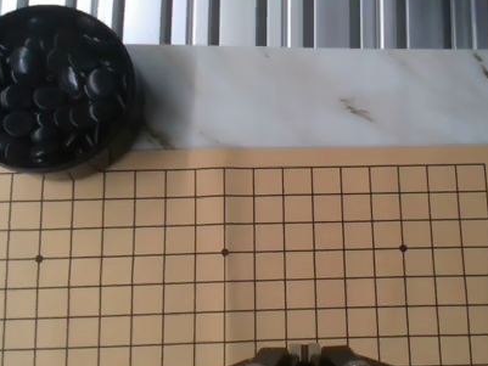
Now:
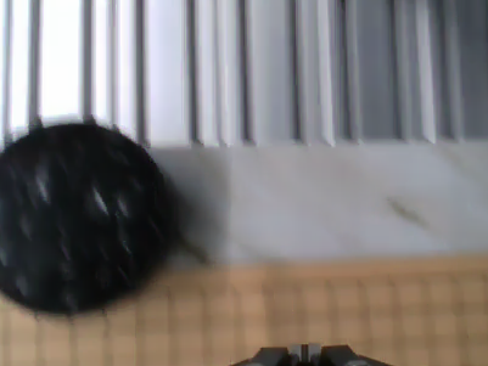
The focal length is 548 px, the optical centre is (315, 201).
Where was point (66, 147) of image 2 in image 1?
[46, 30]
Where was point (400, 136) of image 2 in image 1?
[357, 46]
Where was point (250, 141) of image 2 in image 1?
[216, 45]
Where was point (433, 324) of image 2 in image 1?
[378, 210]
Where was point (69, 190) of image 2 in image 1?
[47, 67]
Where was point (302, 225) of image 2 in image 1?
[260, 118]
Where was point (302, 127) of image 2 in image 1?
[266, 36]
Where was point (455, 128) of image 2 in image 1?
[408, 39]
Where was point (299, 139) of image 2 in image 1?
[263, 45]
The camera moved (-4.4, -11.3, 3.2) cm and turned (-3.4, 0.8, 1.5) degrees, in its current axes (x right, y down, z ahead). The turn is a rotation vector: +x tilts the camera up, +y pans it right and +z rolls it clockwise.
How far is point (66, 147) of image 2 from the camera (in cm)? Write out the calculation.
In image 1: (46, 30)
Lens distortion: small
With the camera's turn undone = (46, 30) rotated by (3.4, -0.8, -1.5) degrees = (26, 0)
Shift in y = 0 − 147 = -147 px
Pixels from centre = 0 − 201 = -201 px
Depth = (focal length × move down − pixels from centre × move ahead) / shift = (548 × (-11.3) − (-201) × 3.2) / (-147) = (-6192.4 − (-643.2)) / (-147) = -5549.2 / (-147) = 37.7 cm
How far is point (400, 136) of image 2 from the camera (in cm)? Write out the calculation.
In image 1: (357, 46)
Lens distortion: small
With the camera's turn undone = (357, 46) rotated by (3.4, -0.8, -1.5) degrees = (345, 9)
Shift in y = 9 − 136 = -127 px
Pixels from centre = 9 − 201 = -192 px
Depth = (focal length × move down − pixels from centre × move ahead) / shift = (548 × (-11.3) − (-192) × 3.2) / (-127) = (-6192.4 − (-614.4)) / (-127) = -5578 / (-127) = 43.9 cm
